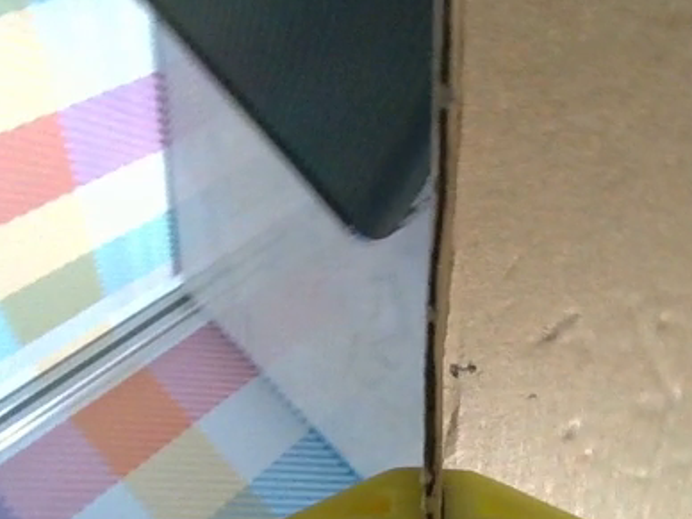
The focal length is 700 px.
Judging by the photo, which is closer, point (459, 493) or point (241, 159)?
point (459, 493)

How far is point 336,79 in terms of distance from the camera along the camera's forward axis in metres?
0.269

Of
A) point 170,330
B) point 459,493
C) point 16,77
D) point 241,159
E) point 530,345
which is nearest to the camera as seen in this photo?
point 459,493

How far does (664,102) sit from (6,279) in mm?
602

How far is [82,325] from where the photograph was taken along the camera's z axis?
728 mm

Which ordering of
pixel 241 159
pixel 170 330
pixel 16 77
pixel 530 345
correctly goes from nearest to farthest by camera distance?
pixel 530 345 < pixel 16 77 < pixel 241 159 < pixel 170 330

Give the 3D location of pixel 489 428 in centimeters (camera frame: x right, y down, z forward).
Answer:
(2.3, 2.7, 11.0)

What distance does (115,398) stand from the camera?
0.769 m

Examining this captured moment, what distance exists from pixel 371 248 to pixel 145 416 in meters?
0.425

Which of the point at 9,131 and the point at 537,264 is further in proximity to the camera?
the point at 9,131

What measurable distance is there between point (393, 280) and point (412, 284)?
0.019m

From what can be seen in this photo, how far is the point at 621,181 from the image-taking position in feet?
0.302

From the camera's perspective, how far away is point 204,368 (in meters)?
0.800

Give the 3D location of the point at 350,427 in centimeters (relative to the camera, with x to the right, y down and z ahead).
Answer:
(0.5, 15.2, 64.4)

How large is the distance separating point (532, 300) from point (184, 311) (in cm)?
74.5

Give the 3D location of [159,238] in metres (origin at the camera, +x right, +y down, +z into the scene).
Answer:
(-0.181, -0.021, 0.710)

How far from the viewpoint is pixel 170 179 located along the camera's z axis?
0.641m

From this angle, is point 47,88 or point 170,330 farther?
point 170,330

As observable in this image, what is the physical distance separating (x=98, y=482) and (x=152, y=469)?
0.050 m

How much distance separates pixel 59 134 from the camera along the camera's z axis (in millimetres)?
524

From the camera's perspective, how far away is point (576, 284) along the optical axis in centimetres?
9.9

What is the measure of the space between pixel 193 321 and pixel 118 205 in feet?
0.741

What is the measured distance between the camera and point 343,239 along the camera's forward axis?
46.7cm
